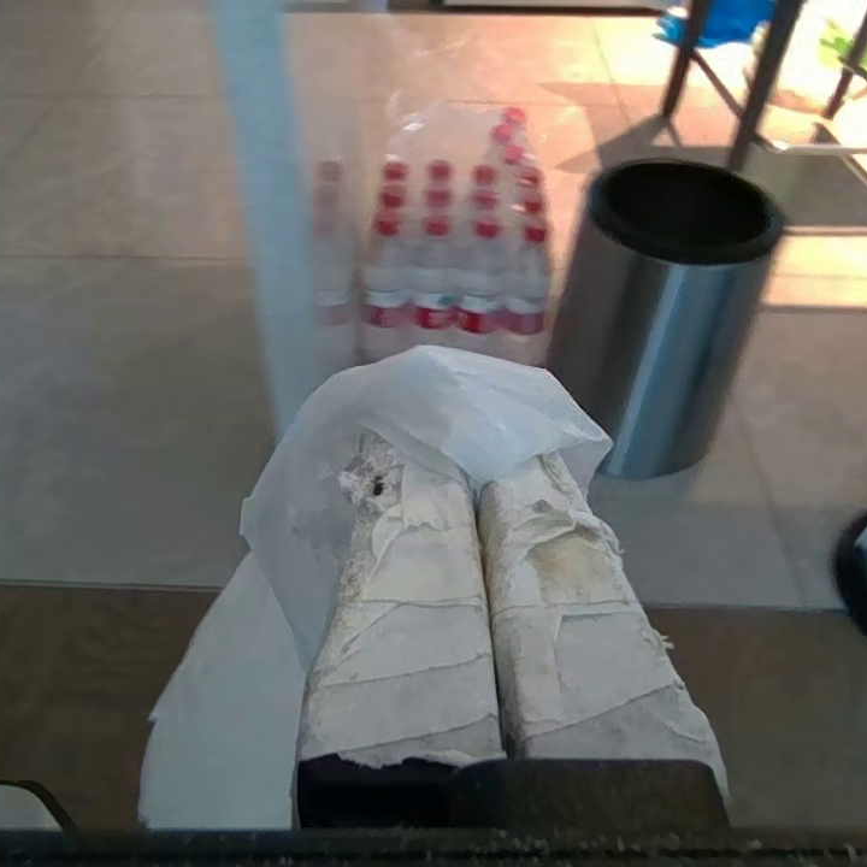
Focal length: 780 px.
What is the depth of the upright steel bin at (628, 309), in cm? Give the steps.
Physical span ≈ 20.8 cm
Edge pixels: (565, 288), (743, 348)
Span in pixels = √((743 − 565)² + (348 − 288)²) = 188 px
Distance = focal length × physical span ÷ span in pixels = 780 × 20.8 ÷ 188 = 86.3 cm
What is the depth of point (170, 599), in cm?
87.2
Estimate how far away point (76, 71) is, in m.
1.85
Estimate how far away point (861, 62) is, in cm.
160.3
